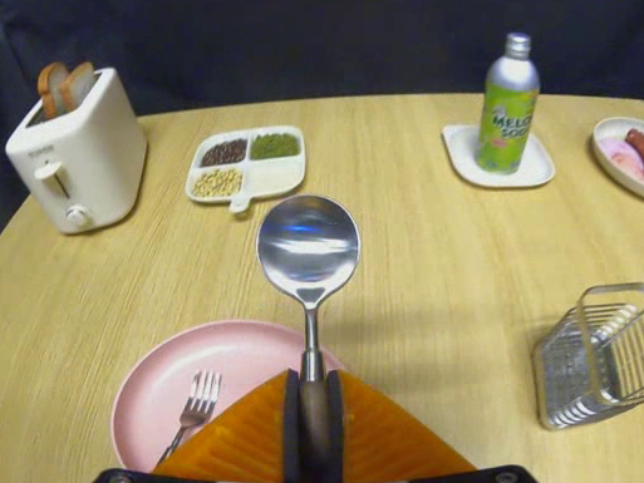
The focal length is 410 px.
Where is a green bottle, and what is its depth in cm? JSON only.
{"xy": [512, 75], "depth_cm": 39.1}
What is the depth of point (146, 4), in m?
0.671
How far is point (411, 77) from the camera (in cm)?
73.9
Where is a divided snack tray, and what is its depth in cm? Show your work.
Pixel: (273, 176)
Edge pixels: (187, 177), (305, 163)
Span in the image = sqrt((305 - 187)^2 + (177 - 163)^2) = 119 px
Physical span ≈ 16.3 cm
Depth = focal length * physical span / span in the image = 410 * 16.3 / 119 = 56.2 cm
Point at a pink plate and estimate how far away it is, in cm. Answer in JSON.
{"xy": [250, 351], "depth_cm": 33.7}
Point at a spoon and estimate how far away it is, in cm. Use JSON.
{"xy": [300, 270], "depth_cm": 15.2}
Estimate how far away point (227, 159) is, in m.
0.565
